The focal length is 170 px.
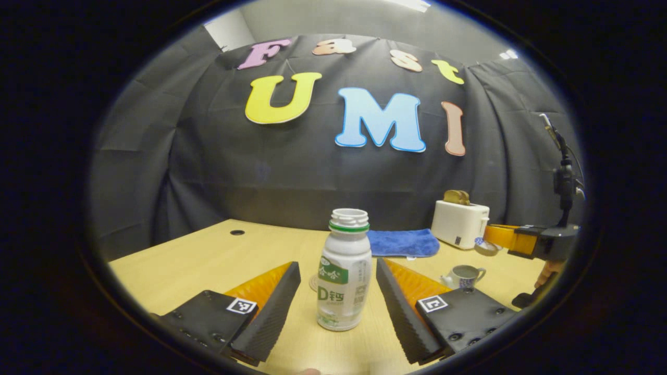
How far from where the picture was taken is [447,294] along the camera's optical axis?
0.209ft

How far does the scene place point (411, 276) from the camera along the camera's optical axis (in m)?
0.11

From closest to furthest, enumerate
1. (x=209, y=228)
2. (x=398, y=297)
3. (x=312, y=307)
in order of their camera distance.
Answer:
1. (x=398, y=297)
2. (x=312, y=307)
3. (x=209, y=228)

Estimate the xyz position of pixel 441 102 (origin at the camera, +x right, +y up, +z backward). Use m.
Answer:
(0.542, 0.506, -0.594)

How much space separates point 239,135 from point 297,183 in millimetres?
343

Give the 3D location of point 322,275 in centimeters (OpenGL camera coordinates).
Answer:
(-1.2, -9.8, -14.9)

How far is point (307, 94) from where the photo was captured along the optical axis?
56.9cm

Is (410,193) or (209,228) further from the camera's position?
(410,193)

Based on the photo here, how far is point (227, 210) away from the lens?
2.006 feet

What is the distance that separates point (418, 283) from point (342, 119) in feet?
2.07

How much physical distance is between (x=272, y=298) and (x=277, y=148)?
59.9 centimetres

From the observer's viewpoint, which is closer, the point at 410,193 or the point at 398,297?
the point at 398,297

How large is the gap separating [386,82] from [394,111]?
18.1cm

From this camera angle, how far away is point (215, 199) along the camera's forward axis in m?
0.60

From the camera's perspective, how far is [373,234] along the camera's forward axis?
50.3 cm

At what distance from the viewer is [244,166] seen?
59.3 centimetres

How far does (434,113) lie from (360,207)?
1.996 ft

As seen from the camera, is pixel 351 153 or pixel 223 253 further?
pixel 351 153

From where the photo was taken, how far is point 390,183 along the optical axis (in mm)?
628

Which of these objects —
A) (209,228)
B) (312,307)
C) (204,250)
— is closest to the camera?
(312,307)

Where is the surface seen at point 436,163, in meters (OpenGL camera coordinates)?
(0.450, 0.137, -0.626)

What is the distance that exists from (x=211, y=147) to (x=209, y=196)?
250 millimetres

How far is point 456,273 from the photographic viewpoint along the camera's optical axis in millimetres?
206
